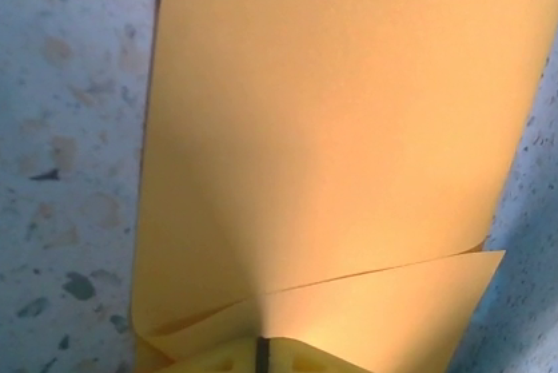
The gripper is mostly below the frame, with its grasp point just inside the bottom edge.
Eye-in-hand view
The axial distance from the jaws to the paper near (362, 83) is 1.9 cm.
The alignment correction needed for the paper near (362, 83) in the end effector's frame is 1.7 cm to the right and 4.6 cm up.
